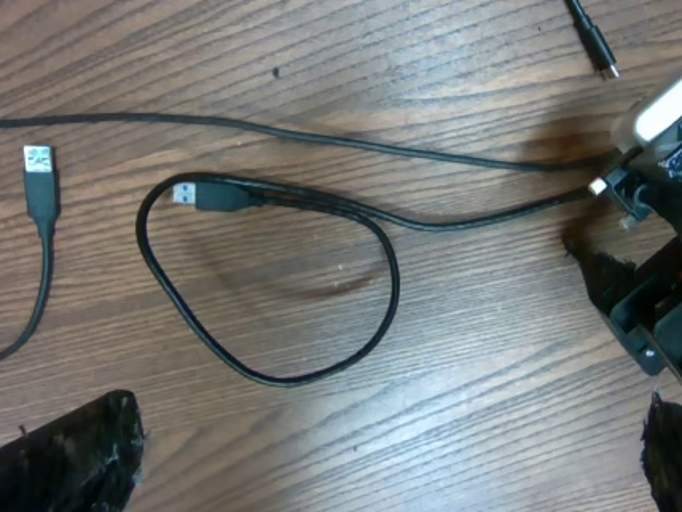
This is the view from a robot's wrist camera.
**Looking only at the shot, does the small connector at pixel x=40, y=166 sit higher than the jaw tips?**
yes

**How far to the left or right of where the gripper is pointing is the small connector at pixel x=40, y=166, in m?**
left by 0.187

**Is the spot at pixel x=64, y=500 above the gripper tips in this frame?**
no

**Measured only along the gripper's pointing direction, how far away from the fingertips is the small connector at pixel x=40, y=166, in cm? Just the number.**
18.5

